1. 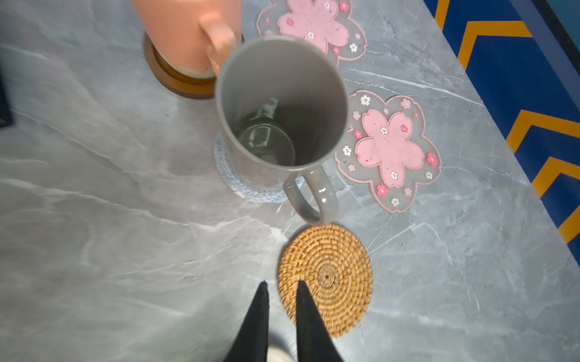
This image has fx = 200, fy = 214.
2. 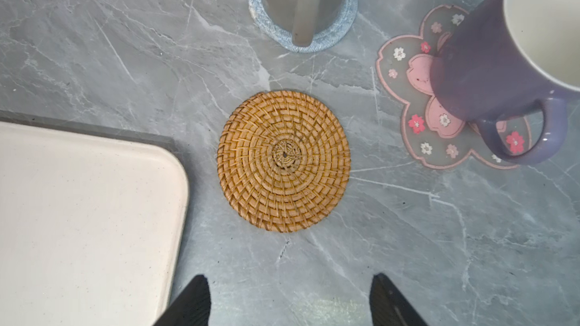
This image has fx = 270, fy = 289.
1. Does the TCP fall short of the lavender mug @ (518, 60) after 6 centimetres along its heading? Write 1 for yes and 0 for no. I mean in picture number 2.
1
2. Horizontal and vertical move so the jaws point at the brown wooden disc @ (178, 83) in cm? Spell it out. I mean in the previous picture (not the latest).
Eleven centimetres to the left / seven centimetres up
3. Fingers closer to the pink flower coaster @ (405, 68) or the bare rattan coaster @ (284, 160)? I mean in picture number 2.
The bare rattan coaster
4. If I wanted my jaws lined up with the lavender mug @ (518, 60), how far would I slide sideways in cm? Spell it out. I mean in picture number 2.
Fourteen centimetres to the right
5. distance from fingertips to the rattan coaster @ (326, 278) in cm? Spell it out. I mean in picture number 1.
Fourteen centimetres
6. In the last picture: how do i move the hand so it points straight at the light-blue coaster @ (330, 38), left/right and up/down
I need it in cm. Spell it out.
Four centimetres to the right / five centimetres up
